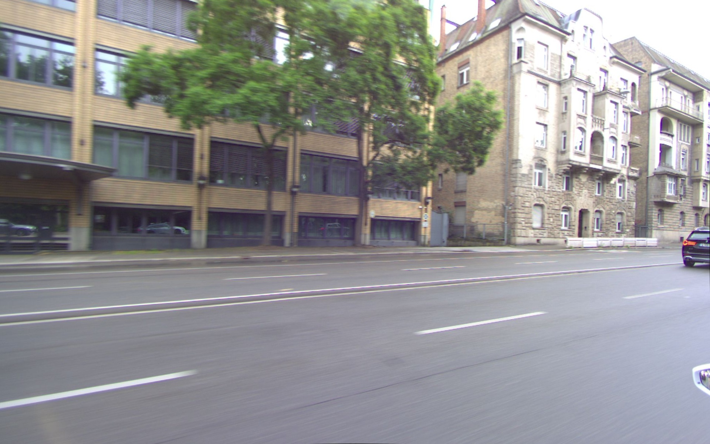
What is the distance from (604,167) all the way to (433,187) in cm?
1594

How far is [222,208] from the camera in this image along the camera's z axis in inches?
913

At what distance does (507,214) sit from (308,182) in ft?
54.8

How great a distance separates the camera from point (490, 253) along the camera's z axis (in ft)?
64.1

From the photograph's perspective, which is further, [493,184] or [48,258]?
[493,184]

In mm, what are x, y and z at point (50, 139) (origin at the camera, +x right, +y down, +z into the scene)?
(-16383, -4366, 19436)

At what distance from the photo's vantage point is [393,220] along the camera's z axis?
31050mm

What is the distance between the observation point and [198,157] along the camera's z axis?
2239 cm

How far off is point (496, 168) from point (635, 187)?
75.3ft

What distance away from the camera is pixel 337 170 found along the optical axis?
1084 inches

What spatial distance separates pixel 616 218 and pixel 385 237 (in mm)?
26293

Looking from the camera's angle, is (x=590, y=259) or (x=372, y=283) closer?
(x=372, y=283)

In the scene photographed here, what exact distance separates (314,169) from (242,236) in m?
7.05

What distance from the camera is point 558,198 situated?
107 ft

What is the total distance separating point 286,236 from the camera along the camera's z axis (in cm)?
2507

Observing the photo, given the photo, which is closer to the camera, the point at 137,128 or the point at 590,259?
the point at 590,259

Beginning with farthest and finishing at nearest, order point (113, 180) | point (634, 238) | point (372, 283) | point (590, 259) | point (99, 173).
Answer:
point (634, 238) → point (113, 180) → point (99, 173) → point (590, 259) → point (372, 283)

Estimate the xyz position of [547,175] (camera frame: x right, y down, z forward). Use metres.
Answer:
(16.60, -4.09, 31.90)

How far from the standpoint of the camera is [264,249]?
61.1 ft

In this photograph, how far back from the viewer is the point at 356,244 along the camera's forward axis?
74.0ft

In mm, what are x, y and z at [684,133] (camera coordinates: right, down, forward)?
(40879, -10945, 45530)

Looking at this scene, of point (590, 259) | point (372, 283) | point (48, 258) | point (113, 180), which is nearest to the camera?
point (372, 283)

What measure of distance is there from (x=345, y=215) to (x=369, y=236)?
264cm
